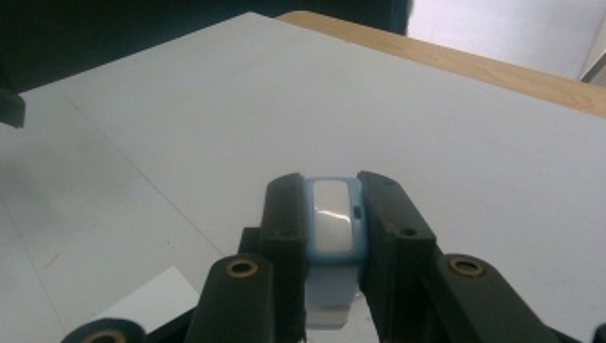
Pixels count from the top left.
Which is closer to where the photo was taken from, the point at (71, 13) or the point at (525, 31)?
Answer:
Of the point at (71, 13) and the point at (525, 31), the shallower in depth is the point at (71, 13).
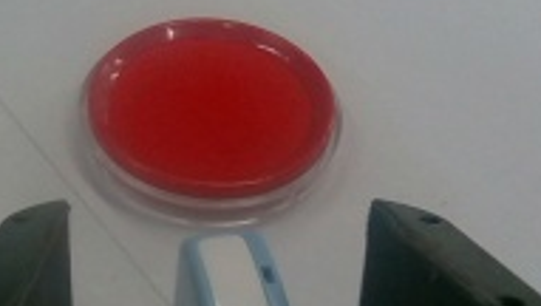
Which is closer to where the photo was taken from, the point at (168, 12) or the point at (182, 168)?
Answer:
Of the point at (168, 12) and the point at (182, 168), the shallower in depth is the point at (182, 168).
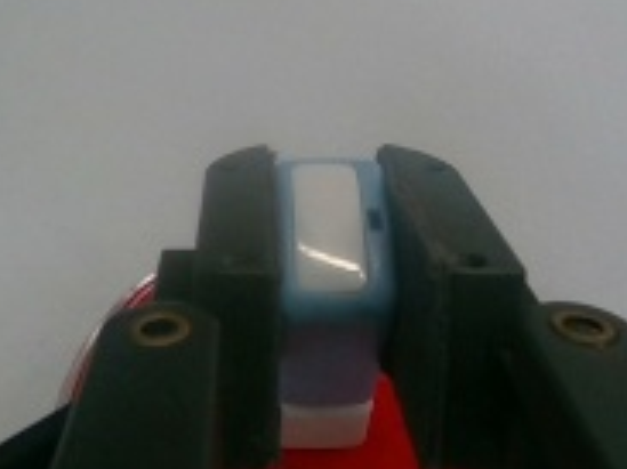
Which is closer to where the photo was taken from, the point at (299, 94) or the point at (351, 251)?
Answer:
Of the point at (299, 94) and the point at (351, 251), the shallower in depth is the point at (351, 251).
